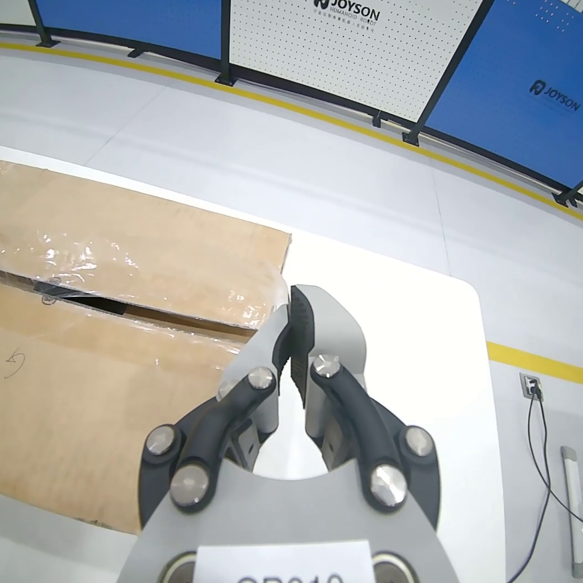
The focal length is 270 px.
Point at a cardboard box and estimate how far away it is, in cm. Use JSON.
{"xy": [63, 387], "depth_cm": 15.6}
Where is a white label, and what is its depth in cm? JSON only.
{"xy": [325, 561], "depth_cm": 4.7}
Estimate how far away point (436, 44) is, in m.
1.52
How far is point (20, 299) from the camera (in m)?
0.17
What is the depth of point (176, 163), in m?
1.37
